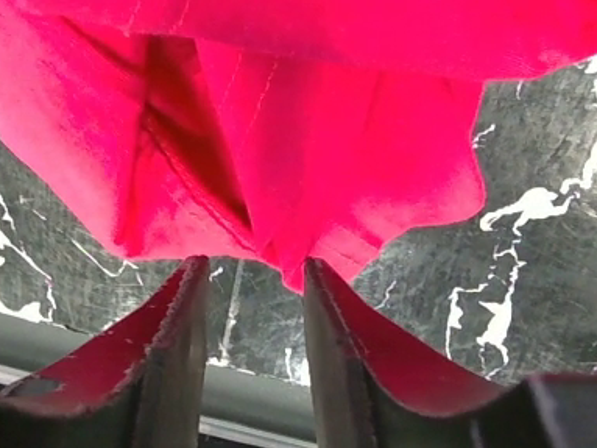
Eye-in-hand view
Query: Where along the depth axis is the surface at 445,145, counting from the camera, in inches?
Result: 5.6 inches
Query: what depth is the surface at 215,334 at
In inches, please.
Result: 7.9 inches
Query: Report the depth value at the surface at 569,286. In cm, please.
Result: 17.9 centimetres
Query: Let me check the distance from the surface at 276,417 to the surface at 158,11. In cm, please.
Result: 16.6 centimetres
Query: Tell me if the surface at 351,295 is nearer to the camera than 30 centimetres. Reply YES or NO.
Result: YES
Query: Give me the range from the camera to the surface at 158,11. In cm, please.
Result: 8.1 centimetres
